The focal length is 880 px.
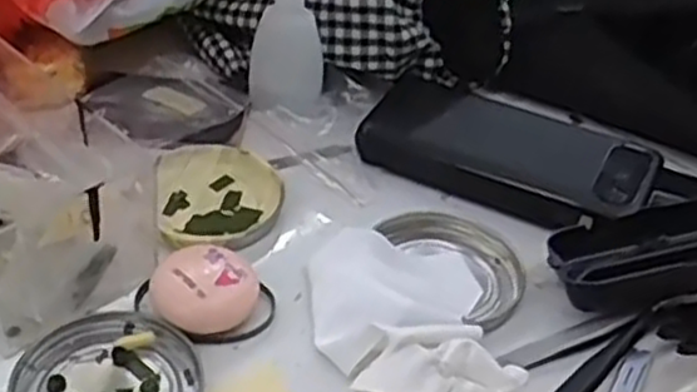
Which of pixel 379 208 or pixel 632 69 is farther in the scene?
pixel 632 69

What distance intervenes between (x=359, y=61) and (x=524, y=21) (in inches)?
4.76

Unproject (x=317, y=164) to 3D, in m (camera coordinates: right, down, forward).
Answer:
(-0.017, -0.018, 0.498)

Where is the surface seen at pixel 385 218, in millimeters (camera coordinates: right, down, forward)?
(19, 12, 475)

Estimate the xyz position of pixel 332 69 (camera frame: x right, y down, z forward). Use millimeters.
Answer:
(-10, -79, 562)

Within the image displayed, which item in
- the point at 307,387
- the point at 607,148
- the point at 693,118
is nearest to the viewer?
the point at 307,387

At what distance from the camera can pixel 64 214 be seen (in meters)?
0.36

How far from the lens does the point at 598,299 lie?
0.42 meters

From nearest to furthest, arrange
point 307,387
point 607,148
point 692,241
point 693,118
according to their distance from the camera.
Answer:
point 307,387
point 692,241
point 607,148
point 693,118

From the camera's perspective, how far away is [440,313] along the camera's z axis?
1.346 feet

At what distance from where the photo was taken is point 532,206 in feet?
1.57

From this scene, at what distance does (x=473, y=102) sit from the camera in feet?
1.77

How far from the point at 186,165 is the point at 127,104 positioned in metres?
0.07

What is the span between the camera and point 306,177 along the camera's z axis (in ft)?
1.60

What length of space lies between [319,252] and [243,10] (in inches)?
7.74

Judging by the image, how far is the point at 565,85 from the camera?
1.854 feet

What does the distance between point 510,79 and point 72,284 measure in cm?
30.8

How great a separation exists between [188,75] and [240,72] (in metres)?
0.03

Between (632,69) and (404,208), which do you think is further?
(632,69)

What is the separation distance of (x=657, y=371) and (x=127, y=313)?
0.24 metres

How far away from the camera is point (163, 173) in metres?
0.49

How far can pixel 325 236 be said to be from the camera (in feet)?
1.47

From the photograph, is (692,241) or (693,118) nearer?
(692,241)
